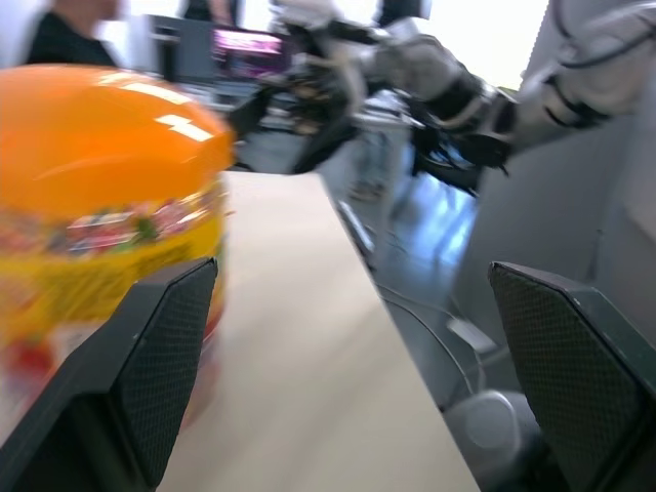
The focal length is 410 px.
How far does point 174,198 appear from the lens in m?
0.17

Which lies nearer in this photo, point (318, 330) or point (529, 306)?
point (529, 306)

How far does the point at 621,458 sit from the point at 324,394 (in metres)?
0.27

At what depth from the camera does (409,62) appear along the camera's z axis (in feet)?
1.25

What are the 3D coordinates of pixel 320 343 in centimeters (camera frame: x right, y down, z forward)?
(-0.6, 8.6, 36.1)

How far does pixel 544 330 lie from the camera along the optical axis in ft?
0.26

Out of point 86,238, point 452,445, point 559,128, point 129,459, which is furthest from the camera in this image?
point 559,128

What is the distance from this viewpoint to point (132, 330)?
0.06 m

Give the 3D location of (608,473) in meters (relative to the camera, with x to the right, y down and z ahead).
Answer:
(0.044, 0.036, 0.063)

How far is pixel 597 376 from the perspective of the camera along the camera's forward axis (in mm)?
65

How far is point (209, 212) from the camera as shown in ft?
0.60

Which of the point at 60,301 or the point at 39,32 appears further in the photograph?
the point at 39,32

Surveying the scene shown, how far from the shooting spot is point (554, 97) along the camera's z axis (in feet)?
1.24

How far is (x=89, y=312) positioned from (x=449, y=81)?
368 millimetres

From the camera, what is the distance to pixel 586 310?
0.230 ft

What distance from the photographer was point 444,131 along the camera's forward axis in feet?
1.46

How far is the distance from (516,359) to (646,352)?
30mm

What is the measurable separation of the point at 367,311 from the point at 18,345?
29.7 centimetres

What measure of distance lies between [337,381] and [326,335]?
5.6 centimetres

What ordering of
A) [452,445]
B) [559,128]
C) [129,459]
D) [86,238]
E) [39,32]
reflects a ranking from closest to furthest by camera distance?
[129,459] < [86,238] < [452,445] < [559,128] < [39,32]

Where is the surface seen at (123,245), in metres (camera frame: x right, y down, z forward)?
(-0.082, -0.001, 0.162)

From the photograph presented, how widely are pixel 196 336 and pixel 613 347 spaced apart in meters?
0.08
